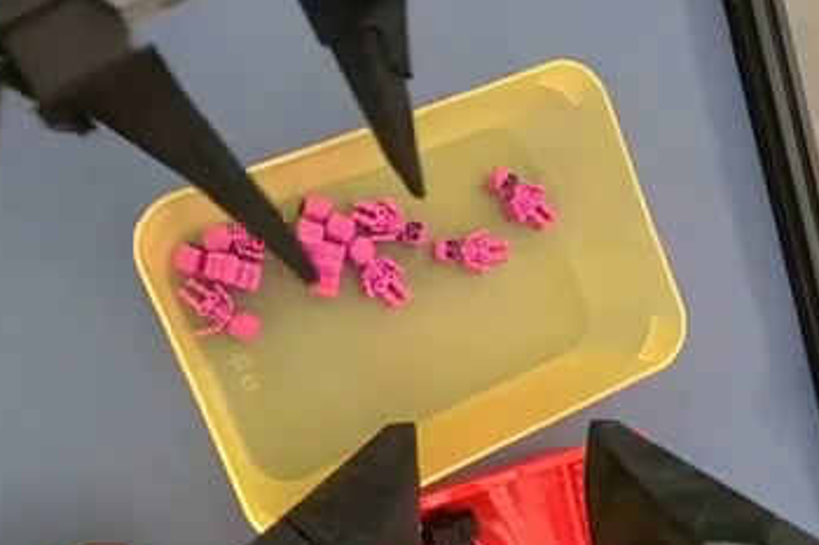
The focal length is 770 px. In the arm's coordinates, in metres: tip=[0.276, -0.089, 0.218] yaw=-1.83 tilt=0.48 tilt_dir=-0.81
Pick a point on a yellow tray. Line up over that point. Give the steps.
Yellow tray: at (513, 342)
Going straight down, the gripper lands at: (316, 407)
Gap right in the image ≈ 0.091 m
Gap up in the image ≈ 0.028 m
Image right, in the arm's axes = (cos(yaw), sin(yaw)) = (cos(-1.83), sin(-1.83)) = (-0.256, -0.967)
Image up, in the arm's axes = (-sin(yaw), cos(yaw)) = (0.967, -0.256)
Move = gap right * image right + gap up * image up = 0.091 * (-0.256, -0.967) + 0.028 * (0.967, -0.256) = (0.004, -0.095) m
New position = tip + move = (0.276, -0.089) + (0.004, -0.095) = (0.280, -0.184) m
Distance to move = sqrt(0.004^2 + (-0.095)^2) = 0.095 m
Lined up before the move (within 0.02 m)? 0.095 >= 0.02, so no
